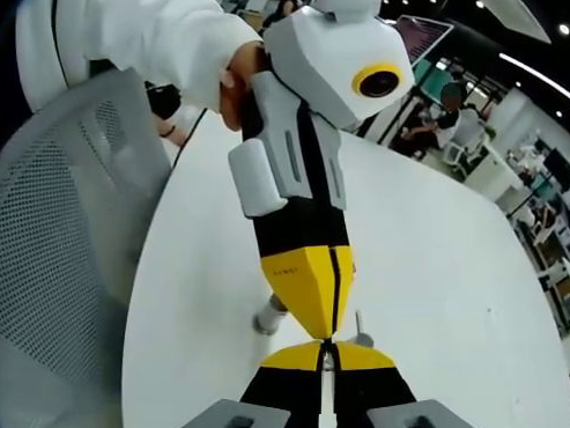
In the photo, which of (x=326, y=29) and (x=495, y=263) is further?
(x=495, y=263)

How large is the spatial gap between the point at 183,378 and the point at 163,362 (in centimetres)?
2.3

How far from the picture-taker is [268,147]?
98 millimetres

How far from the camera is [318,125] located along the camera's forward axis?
0.143m

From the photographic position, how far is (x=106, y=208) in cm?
21.9

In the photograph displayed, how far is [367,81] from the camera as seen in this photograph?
0.353ft

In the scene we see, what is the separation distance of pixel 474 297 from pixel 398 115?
67.10 inches

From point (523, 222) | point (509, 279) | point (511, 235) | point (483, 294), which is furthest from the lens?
point (523, 222)

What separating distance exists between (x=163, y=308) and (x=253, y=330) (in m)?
0.092

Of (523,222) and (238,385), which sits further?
(523,222)

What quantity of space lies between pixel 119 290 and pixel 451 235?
602 millimetres

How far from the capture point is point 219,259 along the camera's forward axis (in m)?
0.258

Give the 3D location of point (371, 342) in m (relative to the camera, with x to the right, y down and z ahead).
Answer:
(0.069, 0.105, 0.171)

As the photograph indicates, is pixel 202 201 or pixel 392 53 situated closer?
pixel 392 53

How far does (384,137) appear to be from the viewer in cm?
185.5

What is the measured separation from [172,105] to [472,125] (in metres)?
3.280

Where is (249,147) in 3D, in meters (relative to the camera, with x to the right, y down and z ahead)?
(-0.015, -0.027, 0.098)

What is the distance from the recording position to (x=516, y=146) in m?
3.254

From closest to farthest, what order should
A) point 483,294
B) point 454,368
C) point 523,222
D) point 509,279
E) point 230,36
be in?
point 230,36 → point 454,368 → point 483,294 → point 509,279 → point 523,222

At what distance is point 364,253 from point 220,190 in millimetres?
220

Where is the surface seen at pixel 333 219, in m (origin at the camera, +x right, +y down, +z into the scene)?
(0.027, 0.003, 0.133)

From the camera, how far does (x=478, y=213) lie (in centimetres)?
61.1

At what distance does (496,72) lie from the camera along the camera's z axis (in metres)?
3.112
